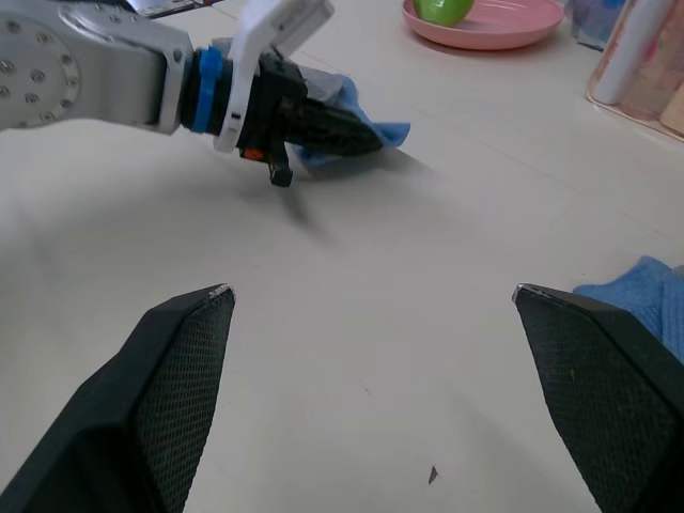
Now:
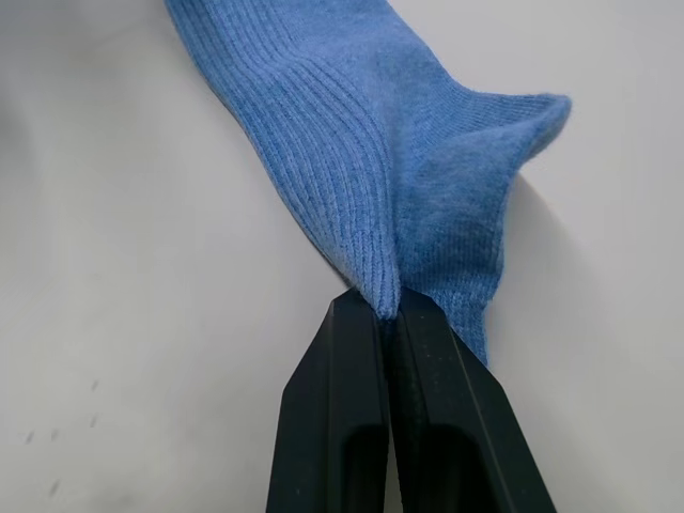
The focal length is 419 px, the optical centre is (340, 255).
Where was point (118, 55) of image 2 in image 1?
[132, 226]
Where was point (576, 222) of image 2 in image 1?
[361, 244]
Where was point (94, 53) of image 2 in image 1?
[119, 228]
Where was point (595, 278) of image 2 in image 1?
[371, 264]
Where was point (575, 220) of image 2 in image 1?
[360, 244]
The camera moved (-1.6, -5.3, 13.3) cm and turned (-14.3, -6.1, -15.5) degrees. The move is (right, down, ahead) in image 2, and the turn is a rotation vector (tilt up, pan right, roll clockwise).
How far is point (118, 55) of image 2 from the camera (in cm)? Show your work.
Same point in image 1: (132, 226)
Lens distortion: small
Corrected for the turn = (132, 226) rotated by (14.3, 6.1, 15.5) degrees = (203, 71)
Shift in x = 203 - 118 = 85 px
Pixels from centre = 203 - 340 = -137 px
Depth = (focal length * move right - pixels from centre * move ahead) / shift = (419 * (-1.6) - (-137) * 13.3) / 85 = (-670.4 - (-1822.1)) / 85 = 1151.7 / 85 = 13.5 cm
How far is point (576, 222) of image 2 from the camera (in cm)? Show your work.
Same point in image 1: (361, 244)
Lens distortion: small
Corrected for the turn = (361, 244) rotated by (14.3, 6.1, 15.5) degrees = (424, 150)
Shift in x = 424 - 576 = -152 px
Pixels from centre = 424 - 340 = 84 px
Depth = (focal length * move right - pixels from centre * move ahead) / shift = (419 * (-1.6) - 84 * 13.3) / (-152) = (-670.4 - 1117.2) / (-152) = -1787.6 / (-152) = 11.8 cm
